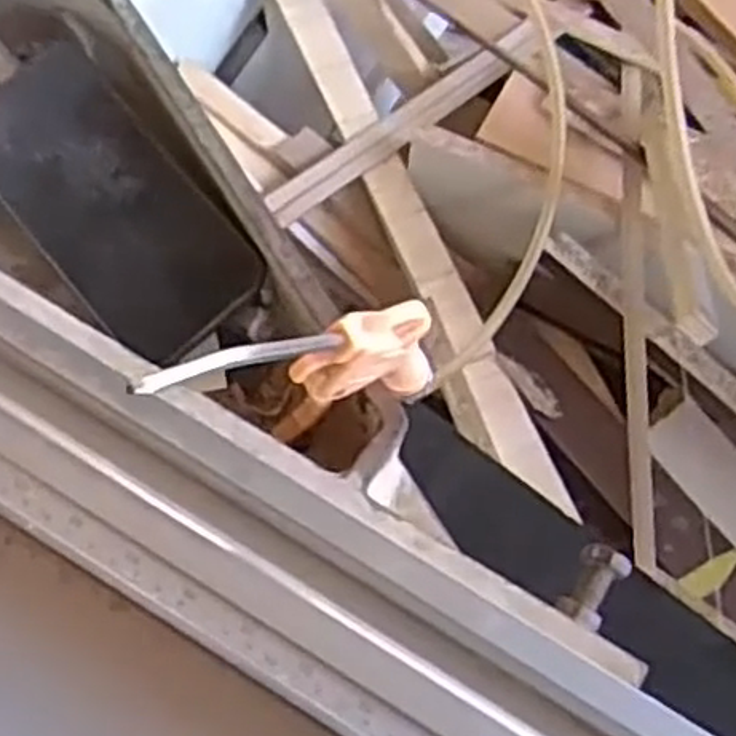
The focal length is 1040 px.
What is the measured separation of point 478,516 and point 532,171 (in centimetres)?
24.5

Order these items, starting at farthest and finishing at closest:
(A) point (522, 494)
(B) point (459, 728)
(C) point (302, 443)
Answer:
(A) point (522, 494) → (C) point (302, 443) → (B) point (459, 728)

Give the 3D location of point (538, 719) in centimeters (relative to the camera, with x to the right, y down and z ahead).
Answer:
(6.2, 12.7, 37.6)

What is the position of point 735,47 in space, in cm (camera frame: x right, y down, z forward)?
(27.6, -24.1, 82.1)

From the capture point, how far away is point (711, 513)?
0.719 metres

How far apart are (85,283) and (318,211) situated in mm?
297

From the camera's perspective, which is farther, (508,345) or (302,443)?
(508,345)

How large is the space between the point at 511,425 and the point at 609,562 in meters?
0.301

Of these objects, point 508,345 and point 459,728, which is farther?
point 508,345

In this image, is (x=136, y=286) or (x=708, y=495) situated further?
(x=708, y=495)

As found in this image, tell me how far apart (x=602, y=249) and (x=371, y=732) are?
45.2 cm

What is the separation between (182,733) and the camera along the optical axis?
44.7cm

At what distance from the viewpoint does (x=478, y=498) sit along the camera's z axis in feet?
2.380

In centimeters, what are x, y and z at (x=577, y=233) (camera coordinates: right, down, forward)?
(14.6, -9.3, 75.0)

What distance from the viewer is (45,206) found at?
1.614ft

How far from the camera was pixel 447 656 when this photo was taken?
38.3 centimetres

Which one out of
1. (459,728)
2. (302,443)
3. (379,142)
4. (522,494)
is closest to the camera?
(459,728)

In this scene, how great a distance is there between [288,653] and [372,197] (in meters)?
0.462

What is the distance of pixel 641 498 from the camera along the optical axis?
681 mm

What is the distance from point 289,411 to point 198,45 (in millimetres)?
411

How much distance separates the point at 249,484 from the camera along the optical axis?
0.395 metres

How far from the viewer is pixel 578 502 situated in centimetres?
70.6

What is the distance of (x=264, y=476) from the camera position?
0.397m
